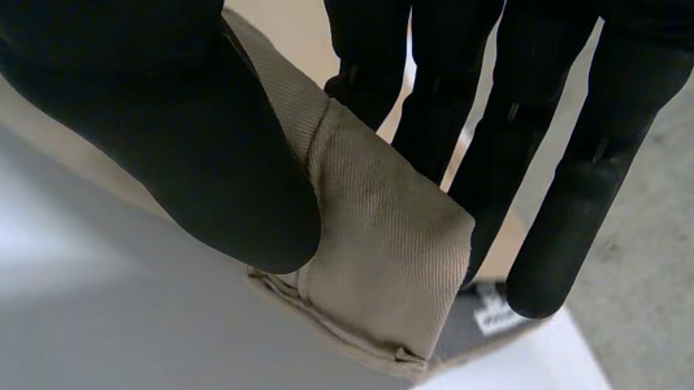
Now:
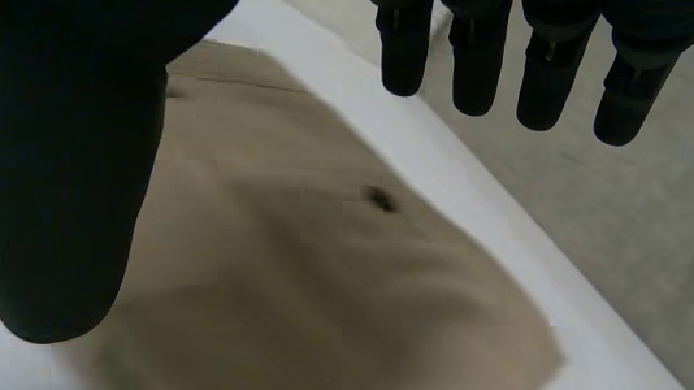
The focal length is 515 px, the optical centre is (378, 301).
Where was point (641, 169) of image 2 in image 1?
out of view
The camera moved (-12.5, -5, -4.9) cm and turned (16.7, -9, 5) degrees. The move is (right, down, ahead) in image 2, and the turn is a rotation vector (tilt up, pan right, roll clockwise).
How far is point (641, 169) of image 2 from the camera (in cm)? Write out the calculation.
In image 1: out of view, so can't triangulate
Depth ≈ 68.3 cm
